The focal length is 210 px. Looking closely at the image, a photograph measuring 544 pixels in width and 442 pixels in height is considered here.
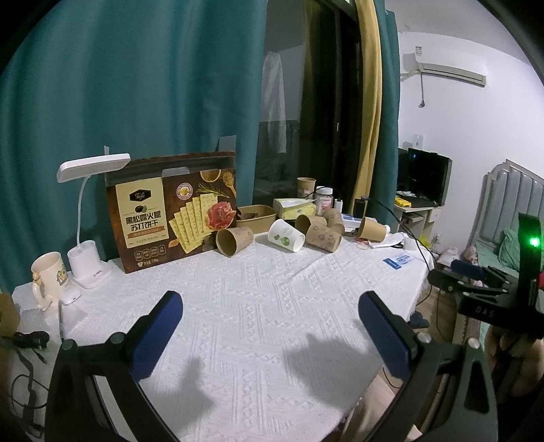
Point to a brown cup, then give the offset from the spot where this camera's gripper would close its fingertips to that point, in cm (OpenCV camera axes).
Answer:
(235,240), offset (-9.1, -0.9, 42.1)

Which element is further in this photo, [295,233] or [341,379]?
[295,233]

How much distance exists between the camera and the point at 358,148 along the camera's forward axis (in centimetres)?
107.6

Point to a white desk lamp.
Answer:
(84, 258)

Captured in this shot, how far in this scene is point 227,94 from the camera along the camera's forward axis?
1.659 ft

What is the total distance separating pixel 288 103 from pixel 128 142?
49.64 inches

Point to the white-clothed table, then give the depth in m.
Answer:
(258, 306), 0.373 m

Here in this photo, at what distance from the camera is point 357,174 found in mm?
1101

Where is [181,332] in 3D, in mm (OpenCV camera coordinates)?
(-146, 167, 296)

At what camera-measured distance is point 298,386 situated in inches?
8.79

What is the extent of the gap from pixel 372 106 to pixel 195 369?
1286 millimetres

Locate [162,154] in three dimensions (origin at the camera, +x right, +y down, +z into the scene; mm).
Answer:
(-295, -210, 497)

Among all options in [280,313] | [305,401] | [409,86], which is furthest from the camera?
[409,86]

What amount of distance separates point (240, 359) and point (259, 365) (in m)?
0.029

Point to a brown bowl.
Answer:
[258,221]

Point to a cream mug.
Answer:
(49, 277)

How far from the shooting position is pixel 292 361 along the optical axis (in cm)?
26.2

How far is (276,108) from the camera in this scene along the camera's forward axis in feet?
4.589

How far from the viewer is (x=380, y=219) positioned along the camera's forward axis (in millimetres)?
1153

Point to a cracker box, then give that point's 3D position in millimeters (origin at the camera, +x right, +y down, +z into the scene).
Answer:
(172, 211), at (-227, -46, 450)

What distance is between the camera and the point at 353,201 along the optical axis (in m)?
1.115

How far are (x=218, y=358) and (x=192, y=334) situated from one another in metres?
0.065

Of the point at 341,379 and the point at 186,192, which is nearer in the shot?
the point at 341,379
